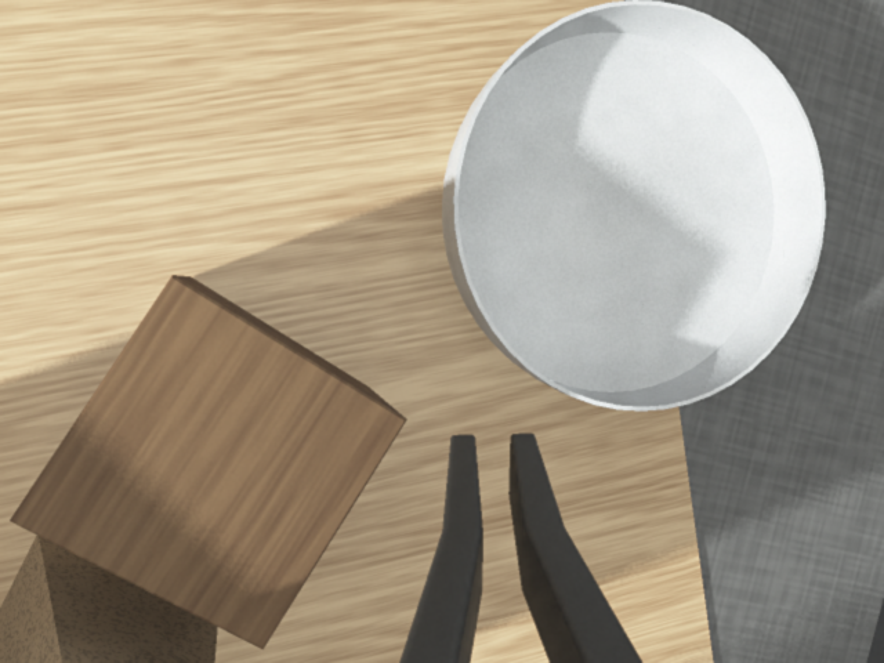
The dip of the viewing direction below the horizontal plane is 76°.
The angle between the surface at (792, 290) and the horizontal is 88°.
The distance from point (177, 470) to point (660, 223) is 6.2 in.
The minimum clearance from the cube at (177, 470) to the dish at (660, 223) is 1.4 in.
